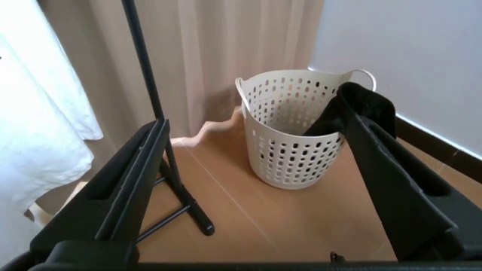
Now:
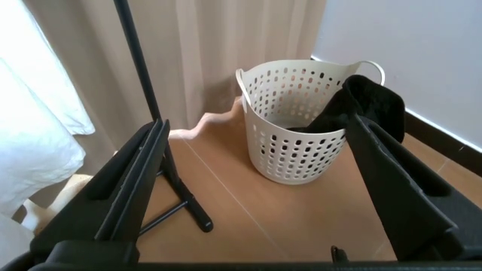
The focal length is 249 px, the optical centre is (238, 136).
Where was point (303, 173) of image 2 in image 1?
[302, 177]
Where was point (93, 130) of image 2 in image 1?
[101, 136]
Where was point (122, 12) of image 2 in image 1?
[132, 24]
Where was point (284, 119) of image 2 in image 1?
[283, 127]
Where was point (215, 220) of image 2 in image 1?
[216, 224]
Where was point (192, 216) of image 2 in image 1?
[194, 220]
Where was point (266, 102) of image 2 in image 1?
[265, 110]
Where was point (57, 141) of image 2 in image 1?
[68, 144]
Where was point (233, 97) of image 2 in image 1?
[233, 106]
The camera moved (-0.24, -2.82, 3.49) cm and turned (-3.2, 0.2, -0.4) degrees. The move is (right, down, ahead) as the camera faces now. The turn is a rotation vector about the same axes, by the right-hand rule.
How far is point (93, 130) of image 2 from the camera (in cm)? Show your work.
Match in image 1: (101, 136)
Lens distortion: small
Corrected for the turn = (101, 136) rotated by (3.2, -0.2, 0.4) degrees = (100, 121)
Shift in y = 121 − 130 = -9 px, too small to triangulate
Depth by eye ≈ 69.2 cm
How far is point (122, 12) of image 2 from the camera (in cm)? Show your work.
Match in image 1: (132, 24)
Lens distortion: small
Corrected for the turn = (132, 24) rotated by (3.2, -0.2, 0.4) degrees = (129, 6)
Shift in x = 129 − 122 = 7 px, too small to triangulate
Depth by eye ≈ 44.2 cm
